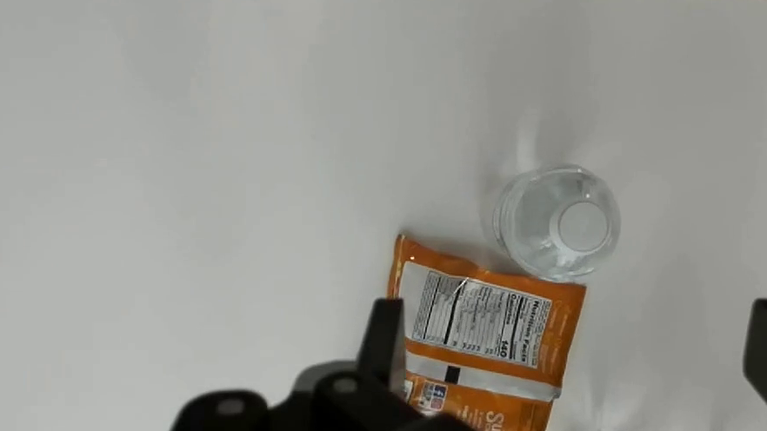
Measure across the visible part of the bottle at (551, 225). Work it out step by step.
Actual size ~ 6.4 cm
Edge pixels: (516, 264), (598, 177)
Apparent size = sqrt((598 - 516)**2 + (264 - 177)**2) = 120 px
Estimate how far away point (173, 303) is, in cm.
47.8
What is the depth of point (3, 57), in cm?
45.6
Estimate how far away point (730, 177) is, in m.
0.496
